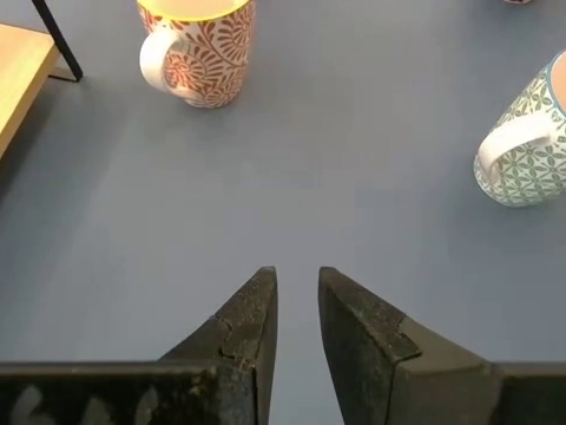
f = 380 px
### Please report the up or down distance, in the wrist camera image, between the gripper's pointing line and the mugs at column 211, row 57. A rough figure will do.
up 7 cm

### How far must the jaws travel forward to reach the level of the mugs at column 211, row 57? A rough figure will do.
20 cm

### Is the mugs at column 211, row 57 left or right of the gripper, and by how much? A rough figure will do.
left 5 cm

